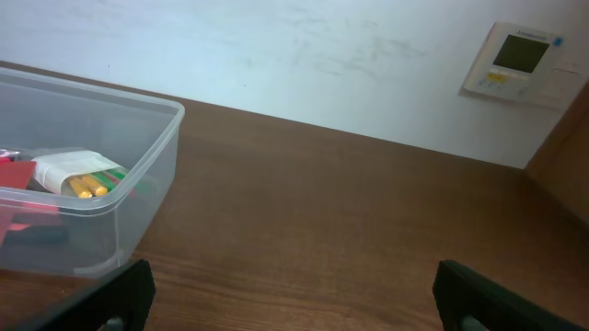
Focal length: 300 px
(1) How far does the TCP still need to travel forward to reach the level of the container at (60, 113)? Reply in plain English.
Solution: Depth-wise, along the approach, the container at (60, 113) lies in front of the fingers by 0.265 m.
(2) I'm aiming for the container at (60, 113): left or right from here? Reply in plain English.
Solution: Horizontally, the container at (60, 113) is offset from the gripper to the left.
